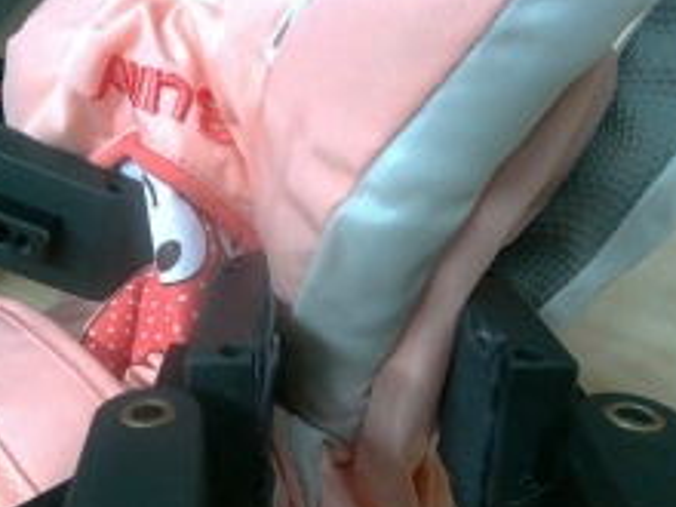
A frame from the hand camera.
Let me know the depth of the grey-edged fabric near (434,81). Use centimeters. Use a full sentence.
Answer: Along the camera's viewing axis, the grey-edged fabric near (434,81) is 6.8 cm out.
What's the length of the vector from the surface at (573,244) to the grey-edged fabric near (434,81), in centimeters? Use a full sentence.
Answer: Between the surface at (573,244) and the grey-edged fabric near (434,81), the distance is 4.1 cm.
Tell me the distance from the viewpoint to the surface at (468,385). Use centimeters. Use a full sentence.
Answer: The distance from the camera to the surface at (468,385) is 8.1 cm.
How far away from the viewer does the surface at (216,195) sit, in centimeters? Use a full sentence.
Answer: The surface at (216,195) has a depth from the camera of 9.4 cm.
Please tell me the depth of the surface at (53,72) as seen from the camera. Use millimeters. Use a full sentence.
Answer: Along the camera's viewing axis, the surface at (53,72) is 99 mm out.
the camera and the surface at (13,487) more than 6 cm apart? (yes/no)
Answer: Yes.
